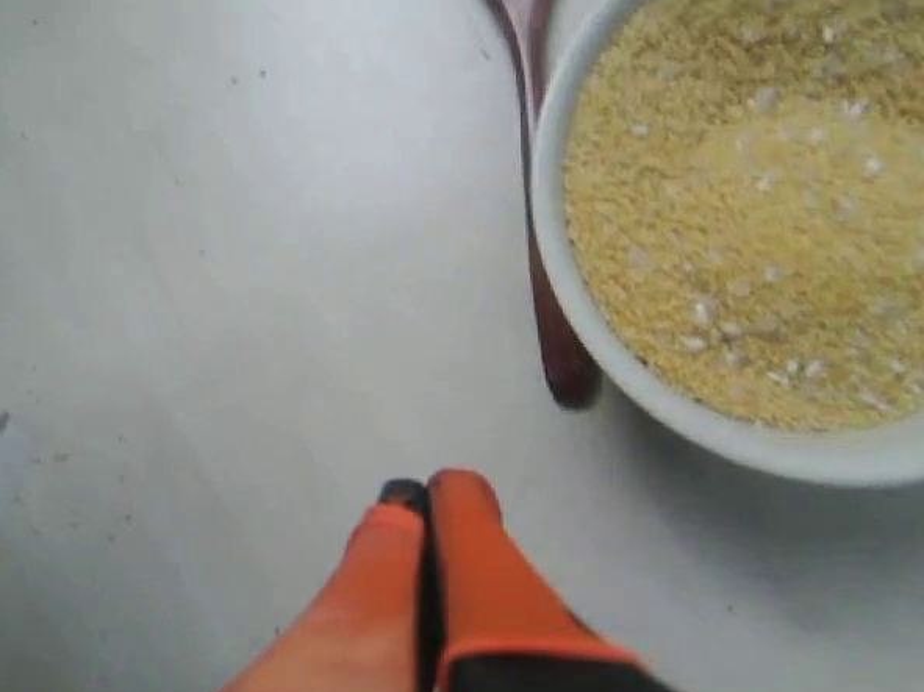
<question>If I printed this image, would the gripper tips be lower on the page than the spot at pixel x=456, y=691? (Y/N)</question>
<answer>N</answer>
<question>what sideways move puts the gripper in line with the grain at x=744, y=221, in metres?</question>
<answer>right by 0.072 m</answer>
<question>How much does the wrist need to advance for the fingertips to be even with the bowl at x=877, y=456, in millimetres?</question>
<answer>39 mm</answer>
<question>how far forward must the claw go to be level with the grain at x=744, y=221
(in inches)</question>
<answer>2.8 in</answer>
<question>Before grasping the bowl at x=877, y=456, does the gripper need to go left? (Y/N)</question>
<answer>N</answer>
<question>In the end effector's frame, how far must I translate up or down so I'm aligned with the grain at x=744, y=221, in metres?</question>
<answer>up by 0.036 m</answer>
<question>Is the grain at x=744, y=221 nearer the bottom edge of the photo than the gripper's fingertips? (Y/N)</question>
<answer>N</answer>
